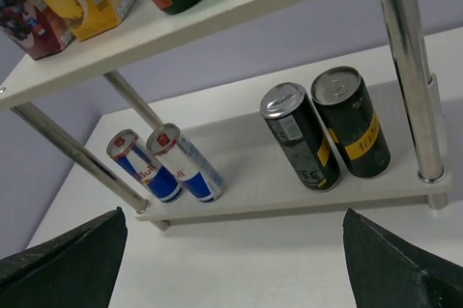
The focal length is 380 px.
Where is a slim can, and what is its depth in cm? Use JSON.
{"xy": [125, 149], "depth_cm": 54.9}
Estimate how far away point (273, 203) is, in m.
0.537
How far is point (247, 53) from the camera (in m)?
0.811
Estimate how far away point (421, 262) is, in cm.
9.3
